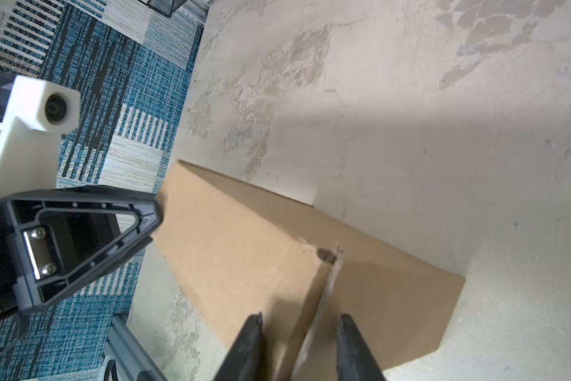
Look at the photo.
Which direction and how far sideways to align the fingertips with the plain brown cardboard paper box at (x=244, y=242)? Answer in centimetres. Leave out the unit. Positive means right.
-2.2
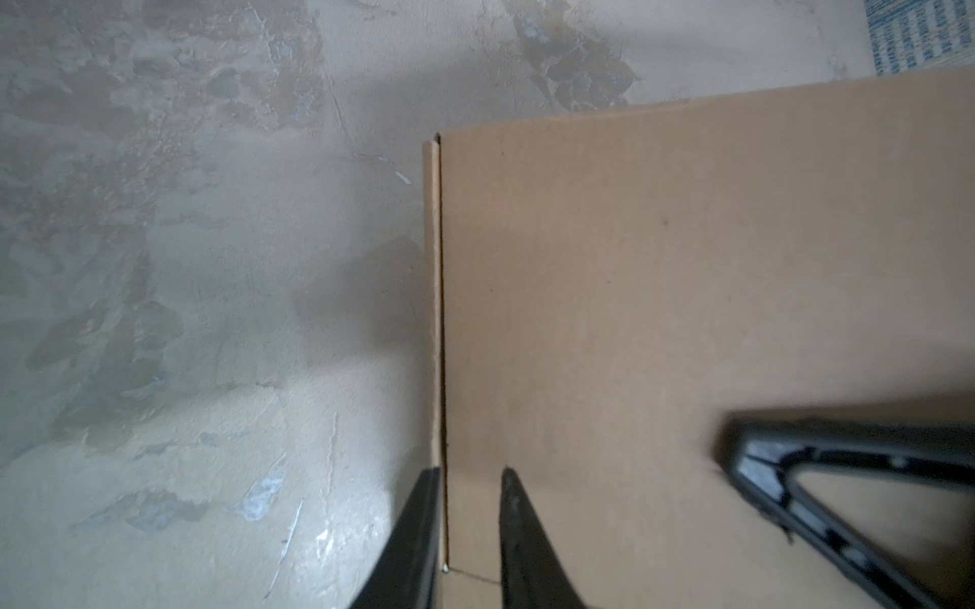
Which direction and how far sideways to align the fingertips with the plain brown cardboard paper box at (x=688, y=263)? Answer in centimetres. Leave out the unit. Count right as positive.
6.5
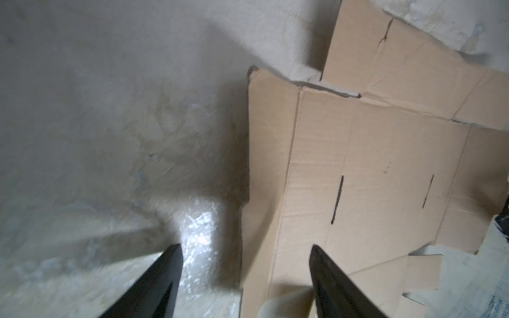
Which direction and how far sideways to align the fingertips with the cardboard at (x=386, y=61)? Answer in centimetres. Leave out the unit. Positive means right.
10.3
